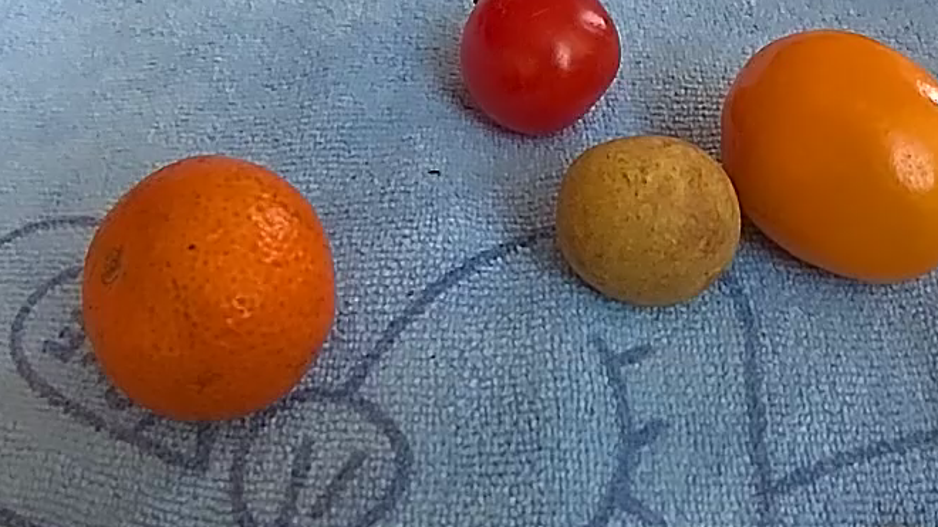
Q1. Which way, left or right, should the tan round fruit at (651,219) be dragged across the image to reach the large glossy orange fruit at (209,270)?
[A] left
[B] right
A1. [A] left

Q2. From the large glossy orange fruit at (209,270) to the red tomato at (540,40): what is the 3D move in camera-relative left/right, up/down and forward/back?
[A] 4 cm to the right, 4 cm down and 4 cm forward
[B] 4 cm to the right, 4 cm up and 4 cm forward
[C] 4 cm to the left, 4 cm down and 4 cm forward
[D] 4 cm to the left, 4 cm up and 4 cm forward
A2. [B] 4 cm to the right, 4 cm up and 4 cm forward

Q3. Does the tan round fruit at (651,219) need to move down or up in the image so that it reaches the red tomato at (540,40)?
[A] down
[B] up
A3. [B] up

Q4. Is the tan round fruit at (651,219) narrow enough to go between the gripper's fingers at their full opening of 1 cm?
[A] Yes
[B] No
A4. [B] No

